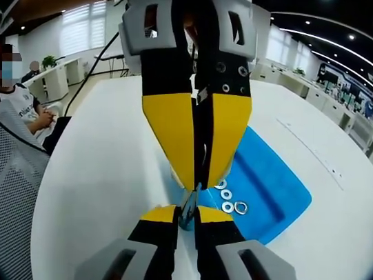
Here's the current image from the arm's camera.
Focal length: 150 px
the container @ column 269, row 187 depth	17.5 cm
the spot at column 270, row 80 z-depth	256.2 cm
the spot at column 270, row 80 to the container @ column 269, row 187 straight line	321.6 cm
the spot at column 69, row 158 depth value	19.3 cm
the spot at column 91, row 58 rearward offset from the spot at column 255, row 137	289.6 cm
viewer distance to the spot at column 256, row 77	341.7 cm
distant one of the spot at column 70, row 144, the spot at column 228, row 213	the spot at column 70, row 144
dist the spot at column 91, row 58 to the spot at column 255, row 137	472.6 cm
